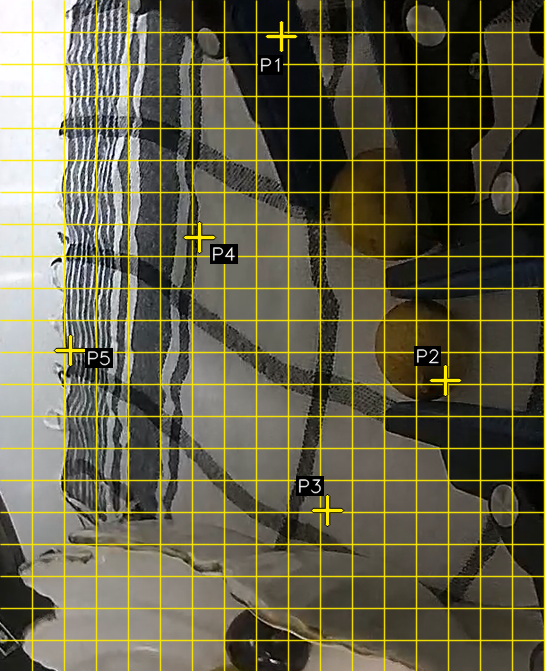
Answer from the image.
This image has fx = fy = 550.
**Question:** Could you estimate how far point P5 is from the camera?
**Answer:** 0.245 metres

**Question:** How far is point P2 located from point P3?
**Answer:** 0.068 metres

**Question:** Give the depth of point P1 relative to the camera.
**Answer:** 0.106 metres

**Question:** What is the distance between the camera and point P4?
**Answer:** 0.182 metres

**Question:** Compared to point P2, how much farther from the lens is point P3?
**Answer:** 0.046 metres

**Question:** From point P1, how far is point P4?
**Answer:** 0.086 metres

